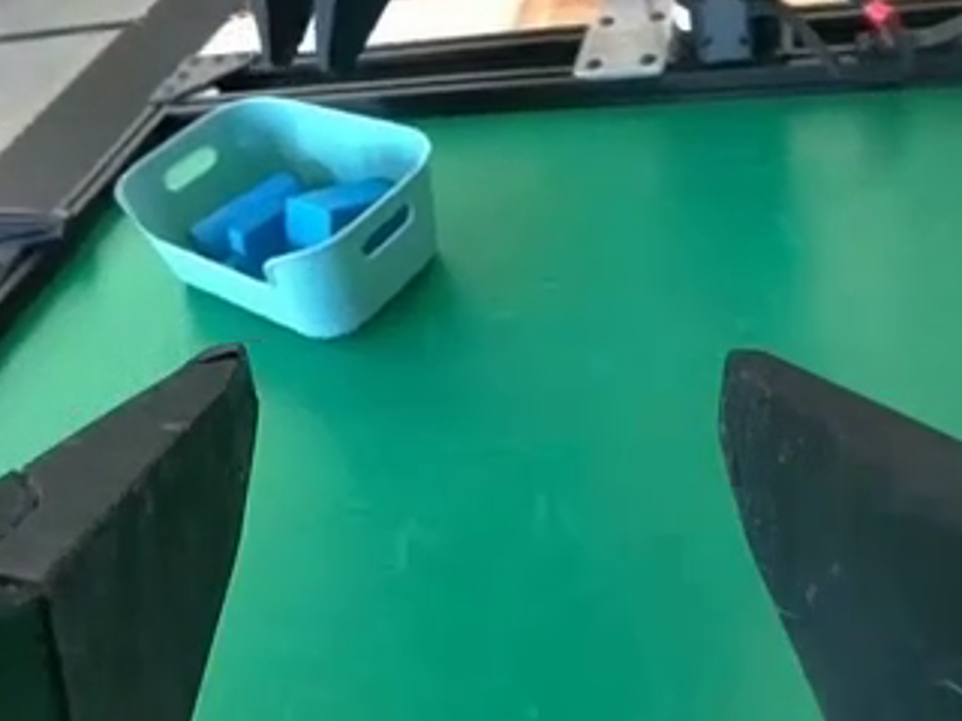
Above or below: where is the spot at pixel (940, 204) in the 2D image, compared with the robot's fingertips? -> Above
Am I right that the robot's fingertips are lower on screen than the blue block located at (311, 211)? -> Yes
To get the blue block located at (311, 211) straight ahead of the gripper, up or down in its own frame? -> Down
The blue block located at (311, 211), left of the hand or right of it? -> Left
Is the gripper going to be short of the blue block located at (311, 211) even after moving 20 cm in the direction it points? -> Yes
